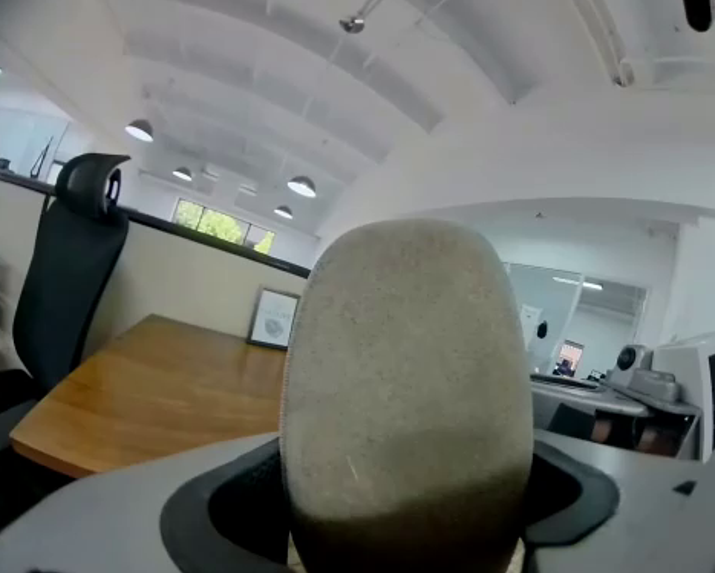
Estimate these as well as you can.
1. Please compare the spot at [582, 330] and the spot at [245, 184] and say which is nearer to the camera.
The spot at [582, 330]
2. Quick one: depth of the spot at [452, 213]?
Around 2.53 m
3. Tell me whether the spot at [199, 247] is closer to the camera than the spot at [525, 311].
Yes
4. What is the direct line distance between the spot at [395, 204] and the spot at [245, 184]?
Around 4.22 m
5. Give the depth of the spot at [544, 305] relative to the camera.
Around 2.67 m
